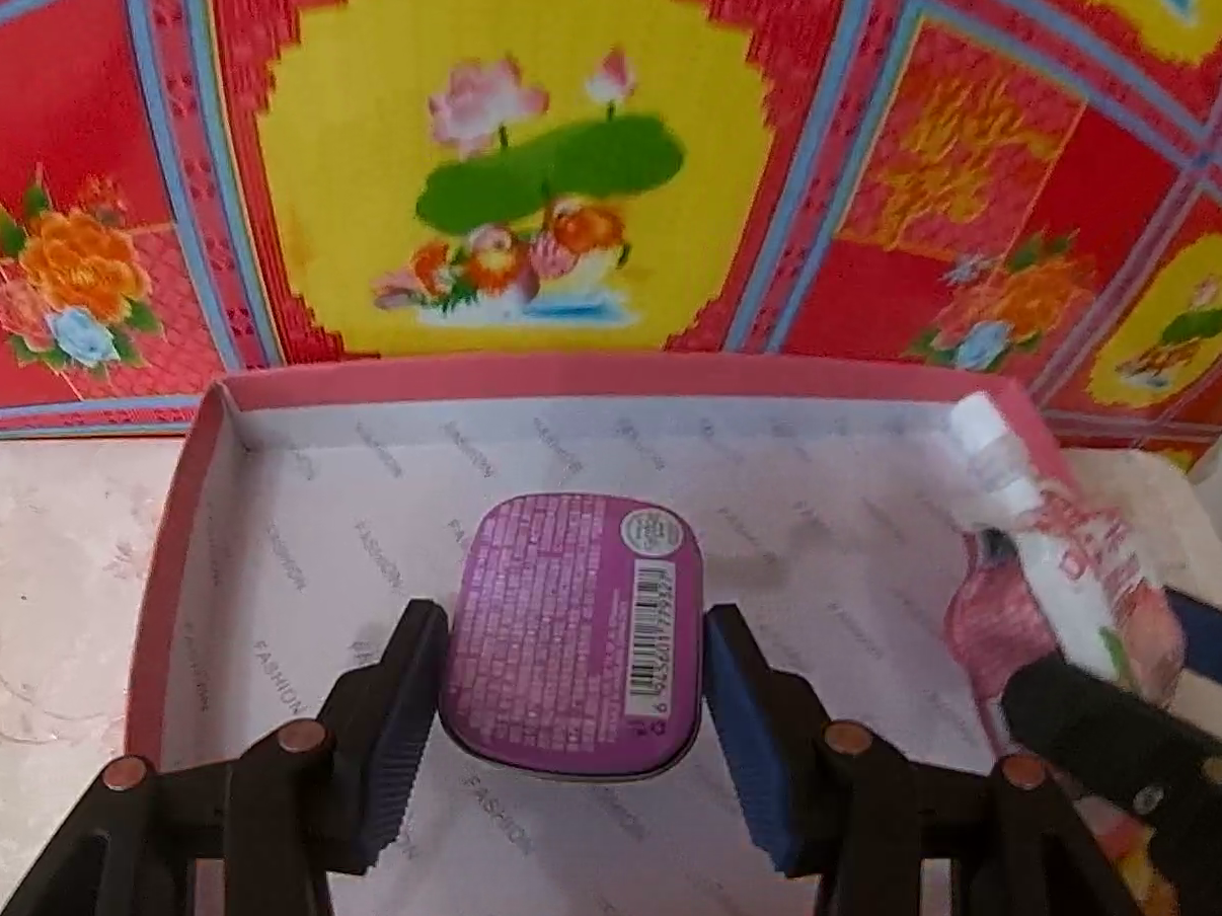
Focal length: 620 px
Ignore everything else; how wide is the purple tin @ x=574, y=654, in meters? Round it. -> 0.05 m.
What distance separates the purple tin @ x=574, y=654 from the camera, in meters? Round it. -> 0.11 m.
